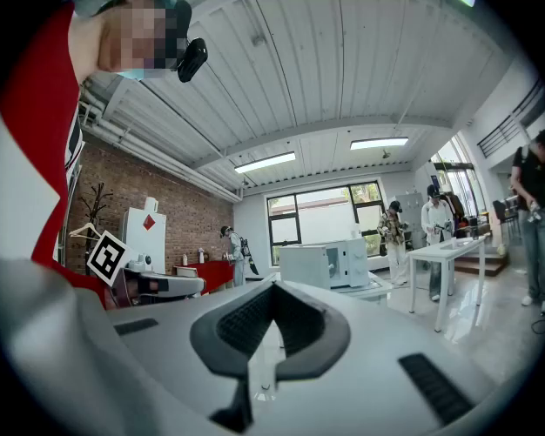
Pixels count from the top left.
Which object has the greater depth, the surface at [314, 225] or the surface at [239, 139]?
The surface at [314, 225].
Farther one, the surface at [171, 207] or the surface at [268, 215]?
The surface at [268, 215].
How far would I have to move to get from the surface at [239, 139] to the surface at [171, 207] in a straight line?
1.85 m.
